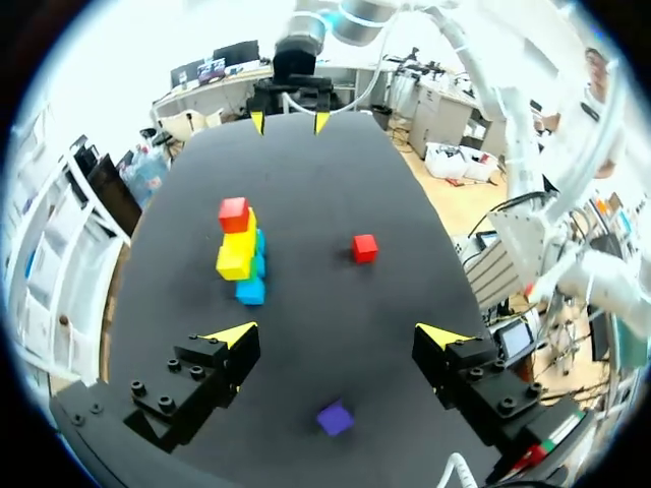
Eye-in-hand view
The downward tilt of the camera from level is 55 deg.
